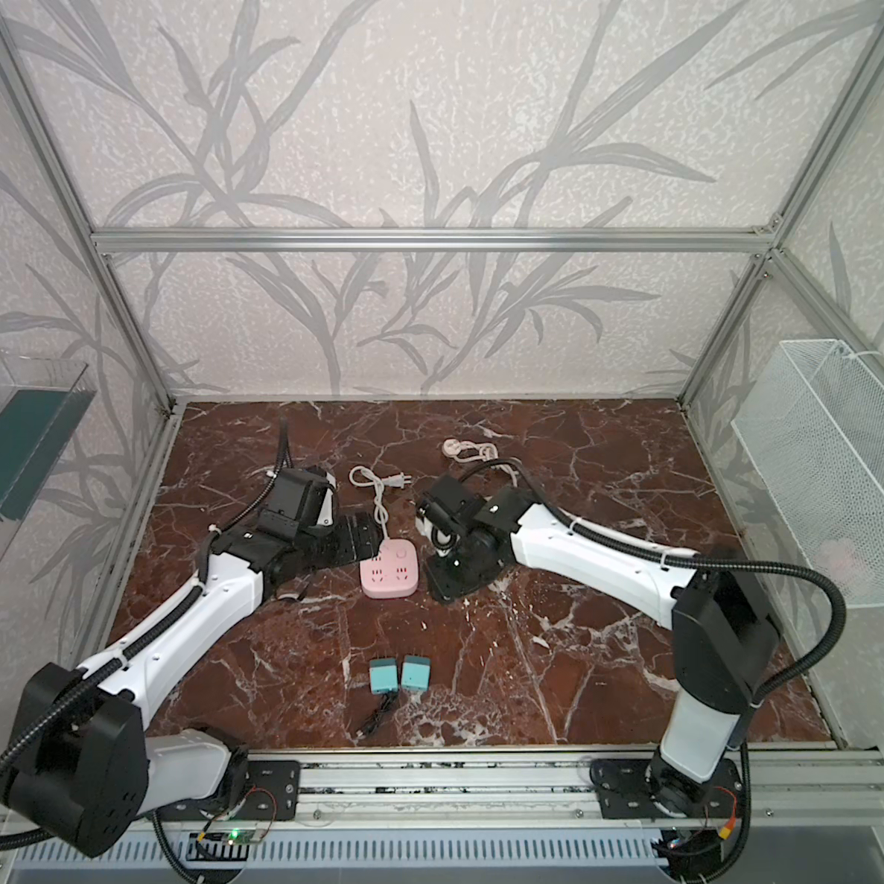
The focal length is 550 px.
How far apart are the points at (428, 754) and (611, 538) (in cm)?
46.8
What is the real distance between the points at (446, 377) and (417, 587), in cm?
50.9
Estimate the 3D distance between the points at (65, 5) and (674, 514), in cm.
124.9
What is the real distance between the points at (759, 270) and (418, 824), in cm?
107.1
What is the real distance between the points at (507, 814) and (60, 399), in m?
0.819
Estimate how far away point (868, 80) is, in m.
0.771
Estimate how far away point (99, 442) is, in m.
1.033
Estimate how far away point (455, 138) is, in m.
0.868
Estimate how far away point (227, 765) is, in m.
0.645
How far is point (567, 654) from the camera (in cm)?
88.2
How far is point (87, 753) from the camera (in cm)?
40.3
